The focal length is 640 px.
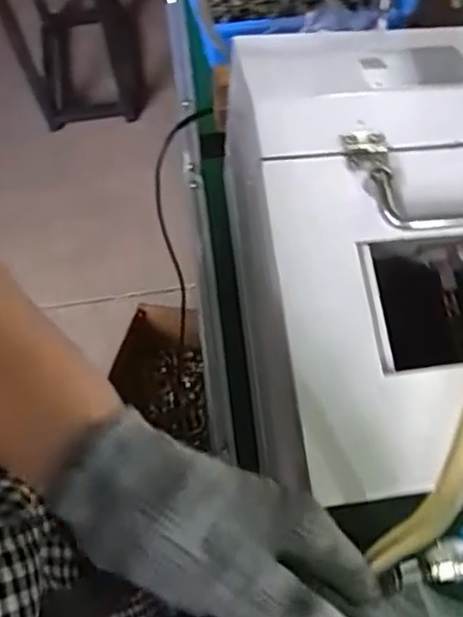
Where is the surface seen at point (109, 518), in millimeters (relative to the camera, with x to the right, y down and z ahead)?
(-43, 72, 255)

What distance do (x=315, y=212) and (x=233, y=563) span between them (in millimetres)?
194

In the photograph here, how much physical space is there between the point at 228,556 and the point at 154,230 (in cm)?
133.6

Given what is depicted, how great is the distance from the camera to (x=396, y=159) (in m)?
0.372

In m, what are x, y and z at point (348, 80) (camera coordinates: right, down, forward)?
(0.077, -0.151, 0.398)

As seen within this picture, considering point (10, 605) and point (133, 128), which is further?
point (133, 128)

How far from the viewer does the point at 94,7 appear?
1.574 meters

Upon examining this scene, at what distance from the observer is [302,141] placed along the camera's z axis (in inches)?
14.67

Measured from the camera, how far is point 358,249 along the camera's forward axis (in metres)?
0.360

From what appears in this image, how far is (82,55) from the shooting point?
1.511 metres

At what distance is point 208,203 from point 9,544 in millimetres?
436

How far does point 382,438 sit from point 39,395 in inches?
6.41

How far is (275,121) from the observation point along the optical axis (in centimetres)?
37.8

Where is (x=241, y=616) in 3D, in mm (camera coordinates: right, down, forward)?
(5, 102, 245)

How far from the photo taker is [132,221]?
5.067ft

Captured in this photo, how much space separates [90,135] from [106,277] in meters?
0.336

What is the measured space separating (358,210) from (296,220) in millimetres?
36

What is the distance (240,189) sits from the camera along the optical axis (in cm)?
56.5

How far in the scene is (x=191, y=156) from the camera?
66.1 centimetres
